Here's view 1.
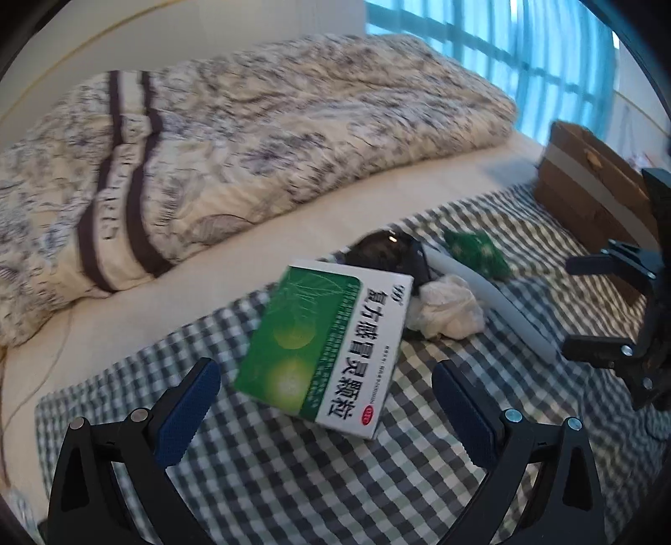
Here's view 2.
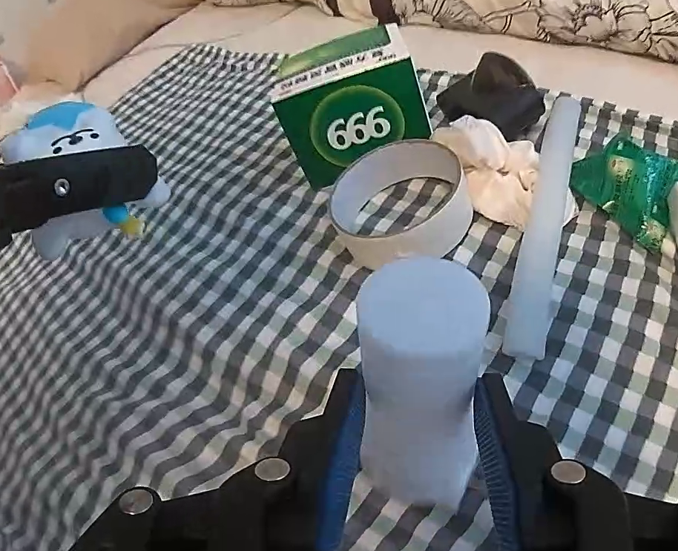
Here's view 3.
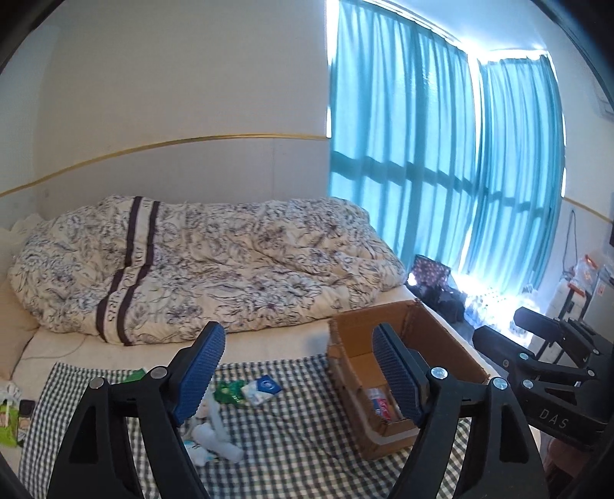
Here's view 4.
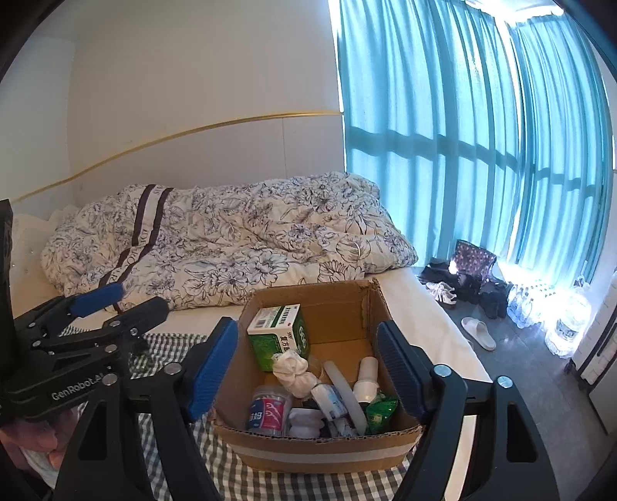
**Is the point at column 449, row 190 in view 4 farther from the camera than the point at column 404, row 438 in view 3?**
yes

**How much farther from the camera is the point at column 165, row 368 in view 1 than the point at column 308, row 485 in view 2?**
122 mm

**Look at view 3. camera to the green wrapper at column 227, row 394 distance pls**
428 mm

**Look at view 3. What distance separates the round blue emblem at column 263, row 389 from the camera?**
446 mm

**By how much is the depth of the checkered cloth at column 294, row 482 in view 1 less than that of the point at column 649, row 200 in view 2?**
70 mm

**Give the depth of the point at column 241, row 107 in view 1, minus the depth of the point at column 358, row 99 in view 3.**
-796 mm

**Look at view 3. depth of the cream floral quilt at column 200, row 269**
808 mm

